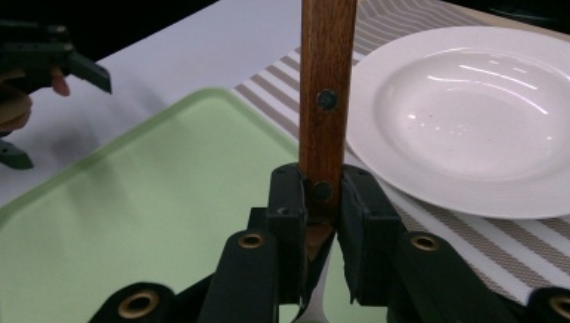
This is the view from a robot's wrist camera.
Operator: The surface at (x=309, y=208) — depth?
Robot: 9.1 centimetres
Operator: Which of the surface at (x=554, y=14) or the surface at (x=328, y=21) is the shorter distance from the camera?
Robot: the surface at (x=328, y=21)
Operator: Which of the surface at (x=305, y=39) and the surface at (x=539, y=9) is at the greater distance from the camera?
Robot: the surface at (x=539, y=9)
